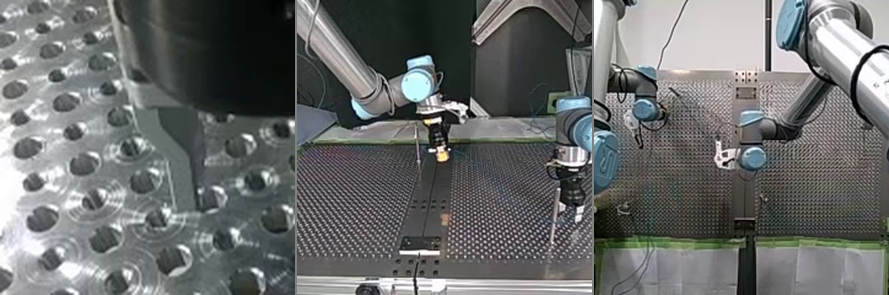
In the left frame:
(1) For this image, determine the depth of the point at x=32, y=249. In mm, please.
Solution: 175 millimetres
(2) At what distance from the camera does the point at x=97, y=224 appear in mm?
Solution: 176 millimetres
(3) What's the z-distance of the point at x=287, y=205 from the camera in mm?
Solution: 164 millimetres
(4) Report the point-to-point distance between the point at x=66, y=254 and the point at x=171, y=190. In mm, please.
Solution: 32 millimetres
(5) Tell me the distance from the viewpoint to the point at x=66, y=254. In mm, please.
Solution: 172 millimetres
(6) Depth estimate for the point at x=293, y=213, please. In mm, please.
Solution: 162 millimetres
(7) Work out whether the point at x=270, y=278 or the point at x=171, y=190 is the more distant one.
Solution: The point at x=171, y=190
